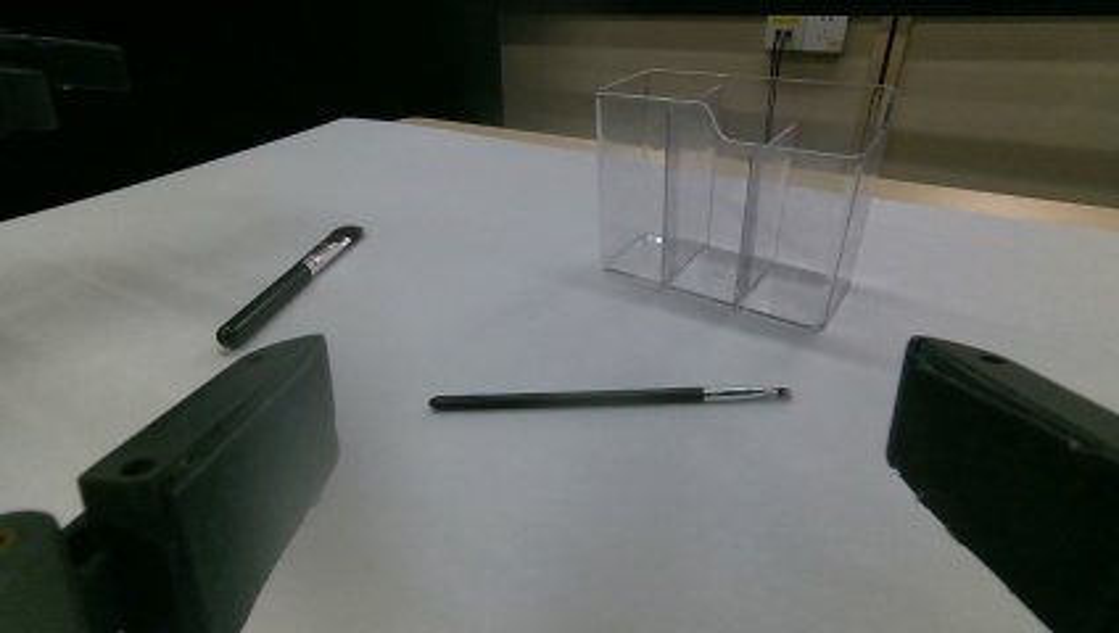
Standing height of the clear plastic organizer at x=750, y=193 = 97 mm
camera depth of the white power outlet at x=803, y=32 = 1292 mm
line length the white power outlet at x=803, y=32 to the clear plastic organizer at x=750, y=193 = 1284 mm
